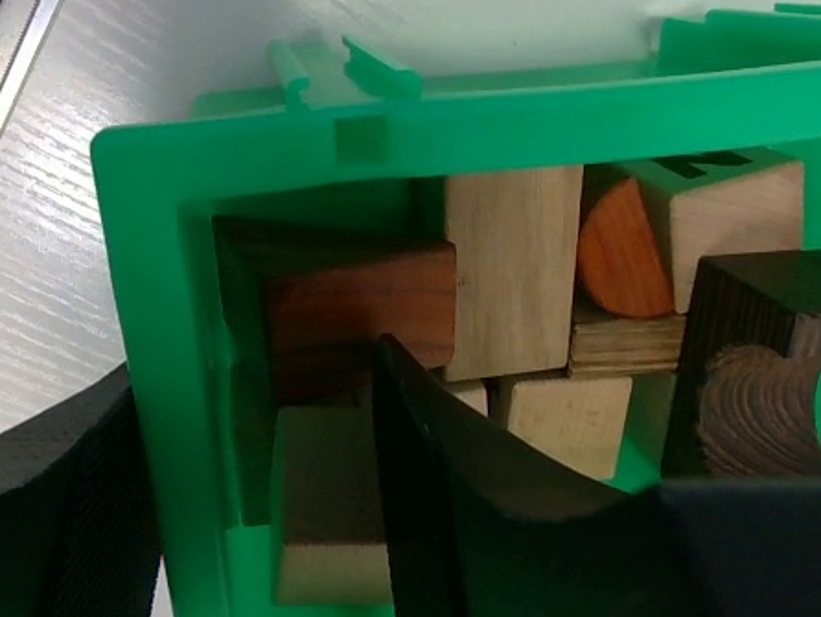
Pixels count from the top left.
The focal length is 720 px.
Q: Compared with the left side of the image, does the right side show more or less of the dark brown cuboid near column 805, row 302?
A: More.
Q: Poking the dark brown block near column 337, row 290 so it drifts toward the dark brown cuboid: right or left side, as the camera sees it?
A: Left.
